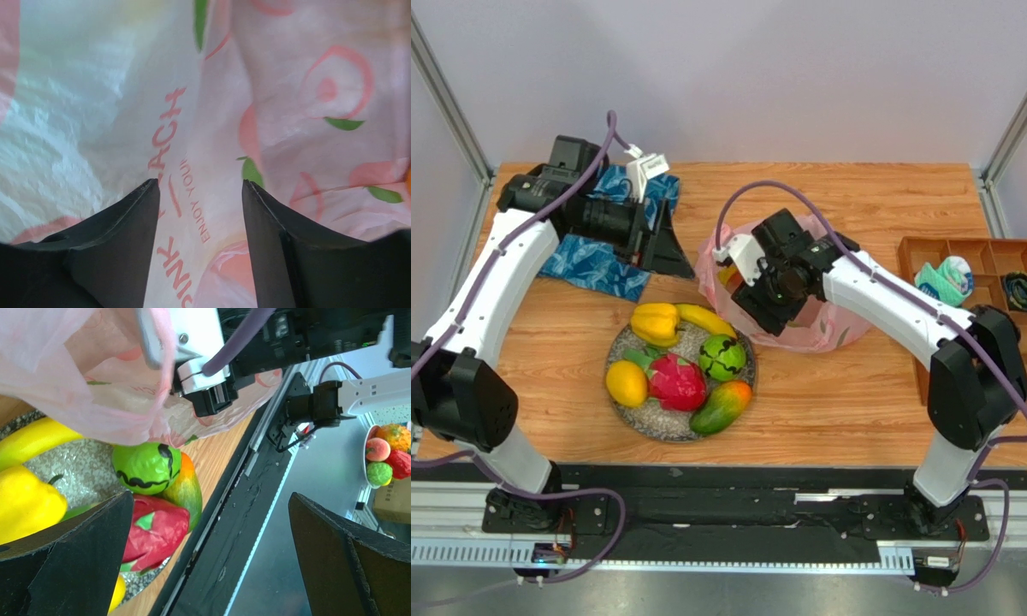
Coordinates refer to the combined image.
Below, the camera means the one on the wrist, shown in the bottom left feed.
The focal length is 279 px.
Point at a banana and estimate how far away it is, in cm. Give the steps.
Position in the image: (24, 443)
Edge pixels: (21, 428), (33, 457)
Span in pixels = √((33 − 21)² + (457 − 428)²) = 31 px
Real span ≈ 3.1 cm
Depth = focal length × real span ÷ span in pixels = 279 × 3.1 ÷ 31 = 27.9 cm
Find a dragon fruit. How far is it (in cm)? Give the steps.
Position in the image: (156, 529)
Edge pixels: (151, 569), (163, 499)
Span in pixels = √((163 − 151)² + (569 − 499)²) = 71 px
Real span ≈ 8.3 cm
Depth = focal length × real span ÷ span in pixels = 279 × 8.3 ÷ 71 = 32.6 cm
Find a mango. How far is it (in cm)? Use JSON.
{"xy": [186, 490], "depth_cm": 38.2}
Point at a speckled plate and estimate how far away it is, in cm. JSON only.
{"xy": [72, 465], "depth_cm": 34.1}
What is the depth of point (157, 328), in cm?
15.3
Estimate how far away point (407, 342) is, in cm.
17.9
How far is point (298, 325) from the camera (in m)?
0.199
